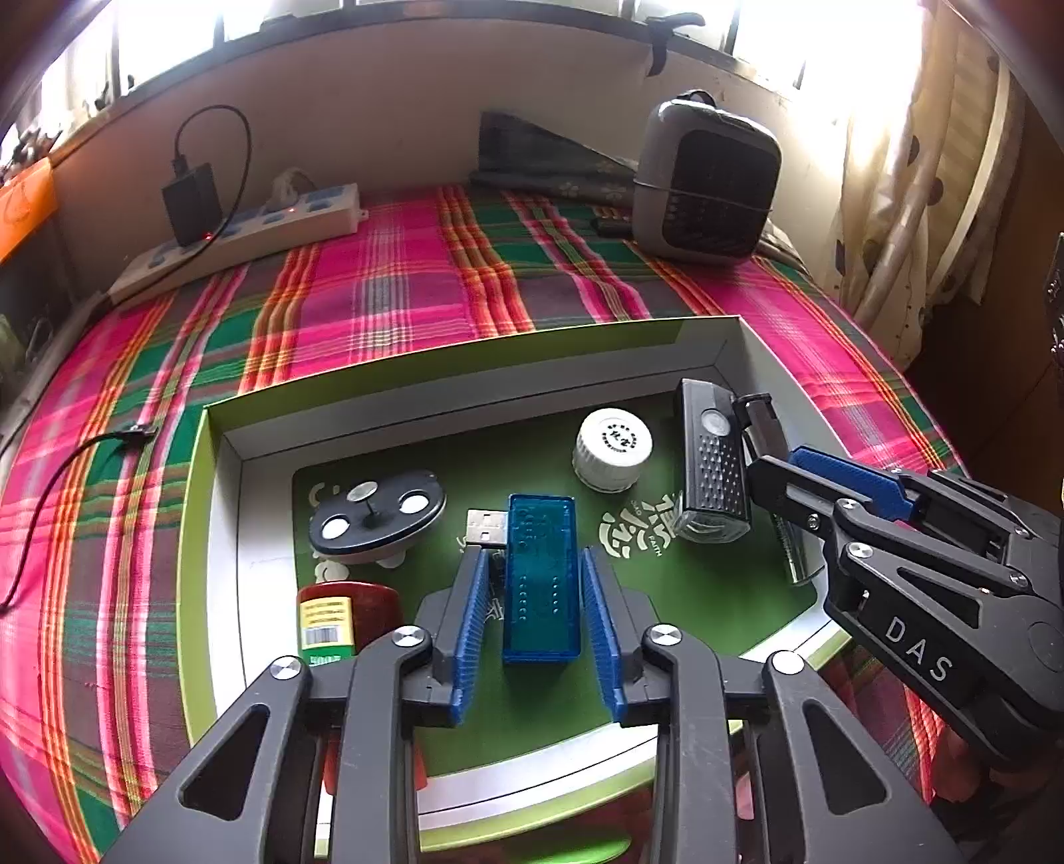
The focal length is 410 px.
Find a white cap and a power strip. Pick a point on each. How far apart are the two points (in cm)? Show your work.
White cap: pixel (615, 445), depth ~ 14.2 cm
Power strip: pixel (323, 214), depth ~ 25.0 cm
Difference across the image ~ 26.4 cm
Depth difference = 25.0 - 14.2 = 10.8 cm
Distance = sqrt(difference across the image**2 + depth difference**2) = sqrt(26.4**2 + 10.8**2) = 28.5 cm
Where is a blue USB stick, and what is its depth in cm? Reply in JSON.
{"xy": [540, 625], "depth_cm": 10.6}
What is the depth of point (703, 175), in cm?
22.2
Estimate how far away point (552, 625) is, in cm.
10.7
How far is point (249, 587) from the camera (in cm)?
11.3
